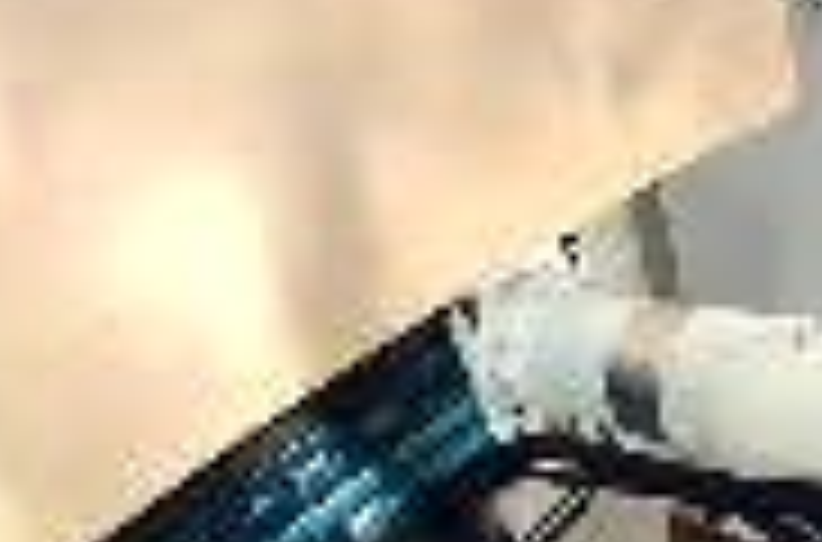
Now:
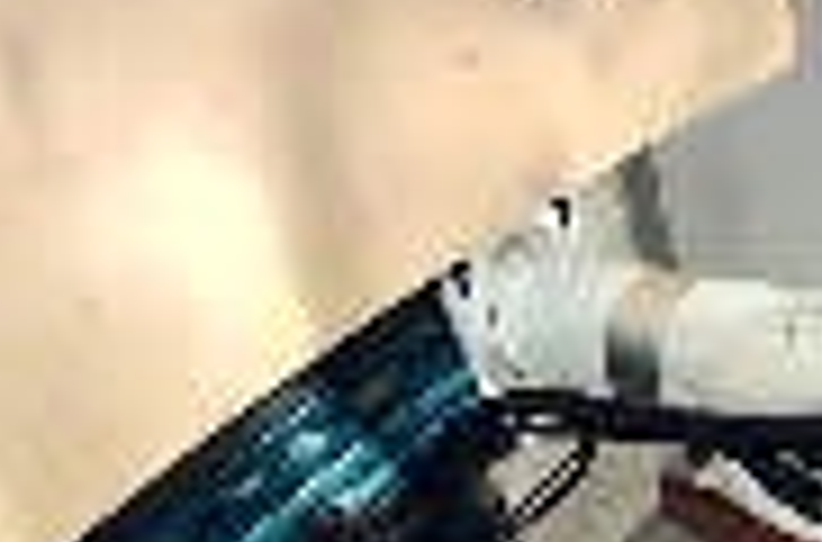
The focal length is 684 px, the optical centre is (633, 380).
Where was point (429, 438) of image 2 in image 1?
[435, 467]
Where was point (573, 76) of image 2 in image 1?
[581, 117]
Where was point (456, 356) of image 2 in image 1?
[463, 388]
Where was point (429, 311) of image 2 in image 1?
[437, 341]
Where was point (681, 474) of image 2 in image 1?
[689, 517]
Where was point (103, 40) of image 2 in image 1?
[125, 67]
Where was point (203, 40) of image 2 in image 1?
[220, 71]
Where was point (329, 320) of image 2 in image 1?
[338, 348]
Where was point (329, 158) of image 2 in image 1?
[341, 187]
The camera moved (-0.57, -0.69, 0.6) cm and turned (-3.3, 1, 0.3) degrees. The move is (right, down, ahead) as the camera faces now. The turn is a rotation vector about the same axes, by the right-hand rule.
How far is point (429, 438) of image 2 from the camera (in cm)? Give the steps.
In image 1: (435, 467)
Lens distortion: small
With the camera's turn undone = (435, 467) rotated by (3.3, -1, -0.3) degrees = (424, 429)
Parallax in y = 429 − 438 = -9 px, too small to triangulate
Depth ≈ 48.8 cm
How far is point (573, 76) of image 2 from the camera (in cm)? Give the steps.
In image 1: (581, 117)
Lens distortion: too large to triangulate
Depth ≈ 44.9 cm
